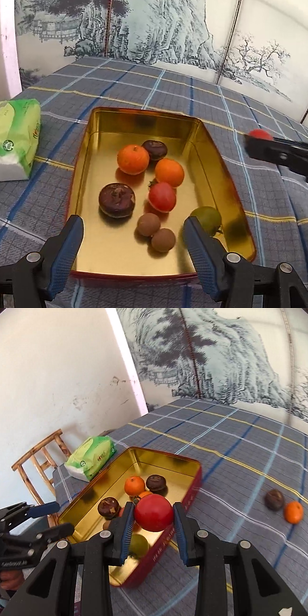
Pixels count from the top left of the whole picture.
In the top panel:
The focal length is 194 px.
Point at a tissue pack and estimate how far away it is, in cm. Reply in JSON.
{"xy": [4, 140], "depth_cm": 20.8}
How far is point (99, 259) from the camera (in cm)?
17.6
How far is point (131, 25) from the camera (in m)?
0.620
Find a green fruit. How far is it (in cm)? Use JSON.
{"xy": [207, 218], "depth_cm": 18.9}
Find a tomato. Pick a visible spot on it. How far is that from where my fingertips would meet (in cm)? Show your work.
Where the fingertips would meet: pixel (132, 218), depth ≈ 13.1 cm
Tomato: pixel (162, 196), depth ≈ 21.0 cm
Ahead = object depth − fingertip depth = 21.0 − 13.1 = 7.9 cm
Right of the fingertips ≈ 3.4 cm
Down from the fingertips ≈ -0.3 cm
Total distance = √(ahead² + right² + down²) = √(7.9² + 3.4² + (-0.3)²) = 8.6 cm
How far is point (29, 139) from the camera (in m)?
0.232
